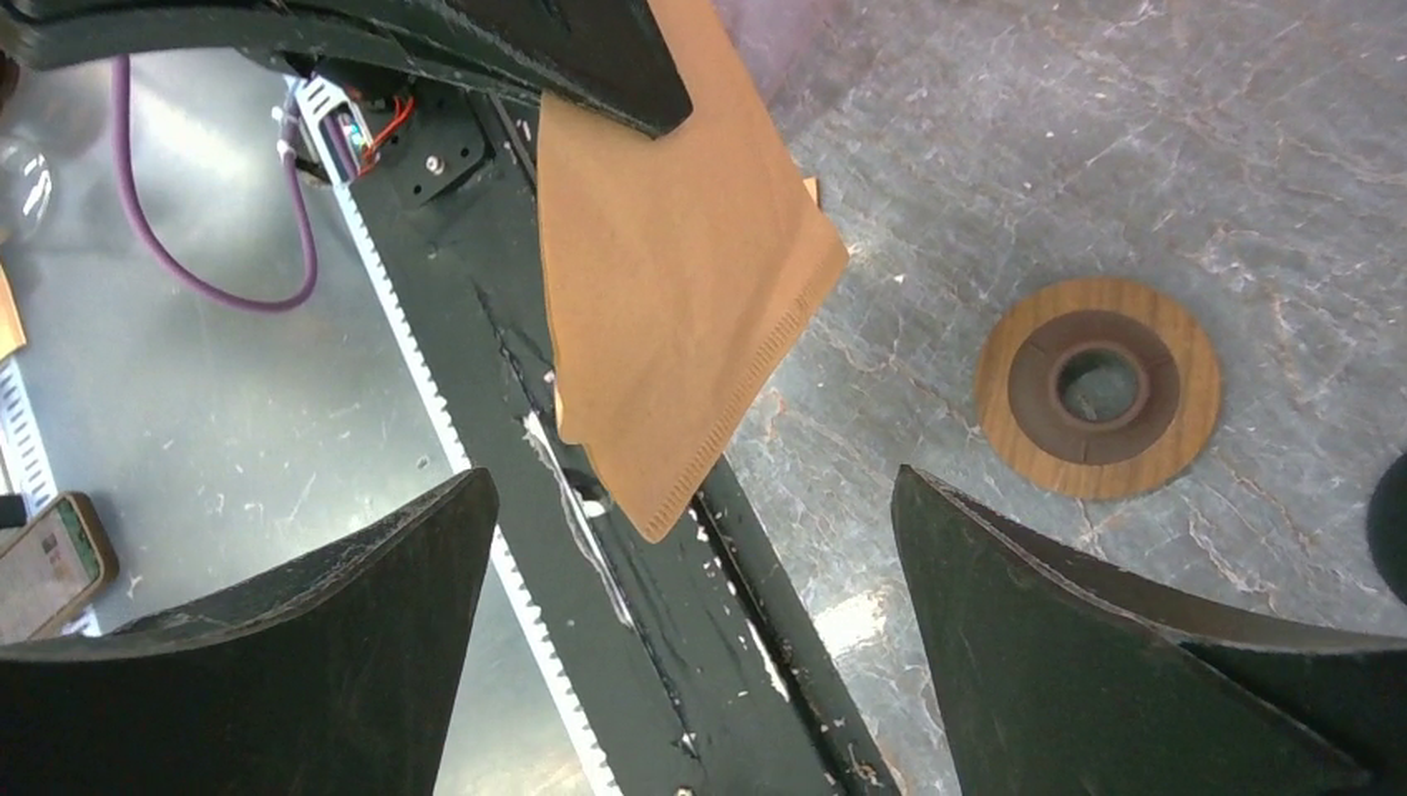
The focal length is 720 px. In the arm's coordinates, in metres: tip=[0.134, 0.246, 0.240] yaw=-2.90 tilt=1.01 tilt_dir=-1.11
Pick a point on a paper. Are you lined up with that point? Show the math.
Paper: pixel (691, 241)
Going straight down, the gripper lands at: (840, 470)
Offset right in the picture ~ -0.008 m
Offset up in the picture ~ 0.060 m
Picture right, in the arm's axes = (cos(yaw), sin(yaw)) = (cos(-2.90), sin(-2.90)) = (-0.971, -0.239)
Picture up, in the arm's axes = (-sin(yaw), cos(yaw)) = (0.239, -0.971)
Move = offset right * picture right + offset up * picture up = -0.008 * (-0.971, -0.239) + 0.060 * (0.239, -0.971) = (0.022, -0.056) m
New position = tip + move = (0.134, 0.246) + (0.022, -0.056) = (0.156, 0.190) m
Length of the move = sqrt(0.022**2 + (-0.056)**2) = 0.060 m
Lined up (within 0.02 m)? 0.060 >= 0.02, so no
